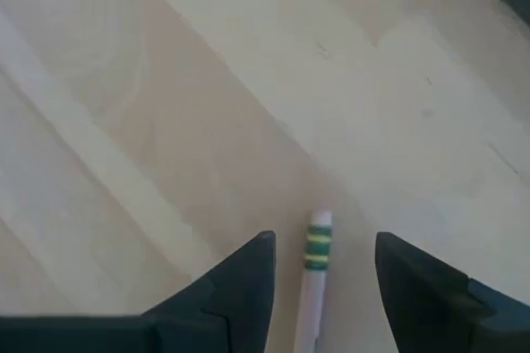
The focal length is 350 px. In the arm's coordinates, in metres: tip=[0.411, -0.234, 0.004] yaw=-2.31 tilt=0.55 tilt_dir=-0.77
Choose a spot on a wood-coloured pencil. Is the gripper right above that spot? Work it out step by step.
Wood-coloured pencil: at (314, 280)
Where the gripper would land: (320, 252)
Gap right in the picture ≈ -0.002 m
Gap up in the picture ≈ -0.010 m
Picture right, in the arm's axes = (cos(yaw), sin(yaw)) = (cos(-2.31), sin(-2.31)) = (-0.674, -0.739)
Picture up, in the arm's axes = (-sin(yaw), cos(yaw)) = (0.739, -0.674)
Move = gap right × picture right + gap up × picture up = -0.002 × (-0.674, -0.739) + (-0.010) × (0.739, -0.674) = (-0.006, 0.008) m
New position = tip + move = (0.411, -0.234) + (-0.006, 0.008) = (0.405, -0.226) m
Distance to move = √((-0.006)² + 0.008²) = 0.010 m
Lined up (within 0.02 m)? 0.010 < 0.02, so yes
